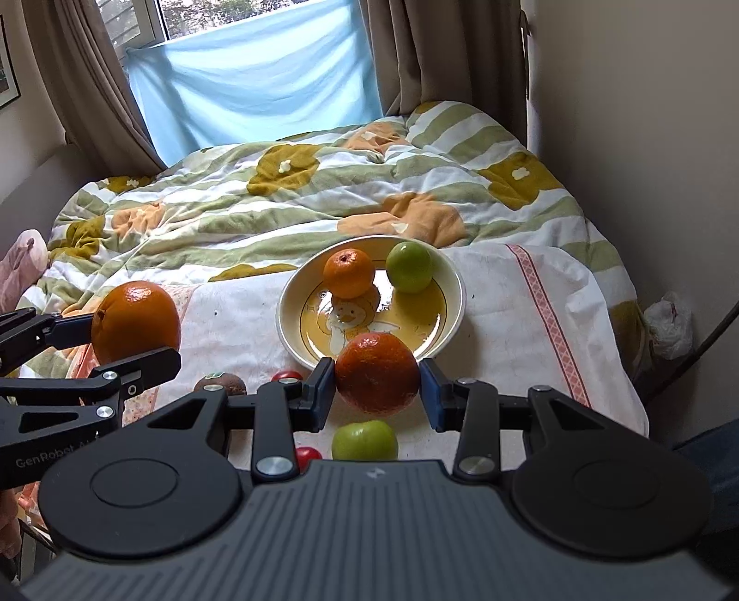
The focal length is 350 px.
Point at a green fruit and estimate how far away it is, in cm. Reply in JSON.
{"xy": [409, 266], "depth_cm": 36.6}
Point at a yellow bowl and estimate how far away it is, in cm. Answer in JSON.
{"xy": [451, 277], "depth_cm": 36.9}
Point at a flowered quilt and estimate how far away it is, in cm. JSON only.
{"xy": [277, 198], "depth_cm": 94.6}
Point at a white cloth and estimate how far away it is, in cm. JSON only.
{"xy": [517, 318], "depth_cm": 35.2}
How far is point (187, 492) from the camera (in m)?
0.04
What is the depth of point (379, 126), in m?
1.19
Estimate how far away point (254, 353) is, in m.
0.37
